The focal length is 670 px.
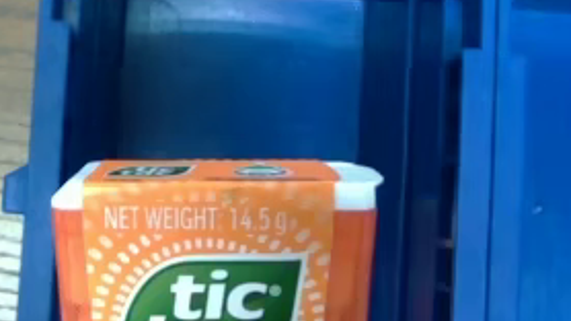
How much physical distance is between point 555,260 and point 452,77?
10.6 cm

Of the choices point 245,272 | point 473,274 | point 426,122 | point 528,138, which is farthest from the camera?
point 528,138

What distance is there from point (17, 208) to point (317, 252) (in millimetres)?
84

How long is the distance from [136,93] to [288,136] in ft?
0.172

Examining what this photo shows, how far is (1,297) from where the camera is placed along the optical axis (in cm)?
21.0

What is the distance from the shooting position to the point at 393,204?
185 millimetres

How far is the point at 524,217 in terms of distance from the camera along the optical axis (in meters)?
0.232

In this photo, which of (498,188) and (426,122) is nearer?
(498,188)

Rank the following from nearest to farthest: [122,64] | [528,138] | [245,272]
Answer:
1. [245,272]
2. [122,64]
3. [528,138]

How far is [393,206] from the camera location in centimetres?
18.5

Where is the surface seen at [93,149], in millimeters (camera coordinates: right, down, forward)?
(-50, -3, 170)

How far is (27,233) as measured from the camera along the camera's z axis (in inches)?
5.21

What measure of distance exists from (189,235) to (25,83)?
168mm

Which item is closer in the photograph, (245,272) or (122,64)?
(245,272)

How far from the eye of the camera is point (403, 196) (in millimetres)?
179

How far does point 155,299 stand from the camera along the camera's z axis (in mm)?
72

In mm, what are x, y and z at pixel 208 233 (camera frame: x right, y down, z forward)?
(-9, 8, 72)

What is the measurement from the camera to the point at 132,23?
0.219 m

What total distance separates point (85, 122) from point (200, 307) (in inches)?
3.75

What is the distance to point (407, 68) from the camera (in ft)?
0.597

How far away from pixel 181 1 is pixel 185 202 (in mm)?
163

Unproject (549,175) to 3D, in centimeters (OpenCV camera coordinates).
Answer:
(8.7, 0.5, 23.5)

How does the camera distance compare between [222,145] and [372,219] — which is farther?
[222,145]
